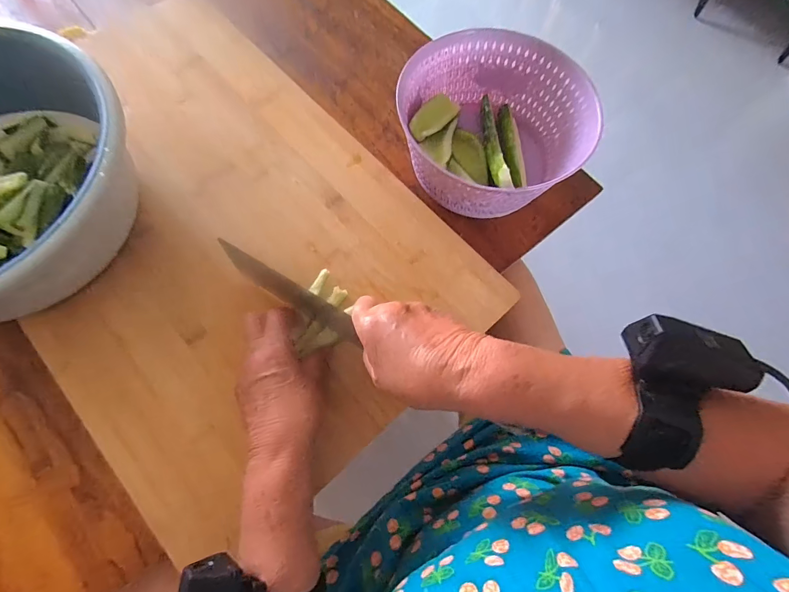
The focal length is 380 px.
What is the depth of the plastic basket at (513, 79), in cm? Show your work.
Edges: (398, 119), (602, 119)
Real span ≈ 24.3 cm
Apparent span = 602 − 398 = 204 px
Distance from the camera = focal length × real span ÷ apparent span = 380 × 24.3 ÷ 204 = 45.3 cm
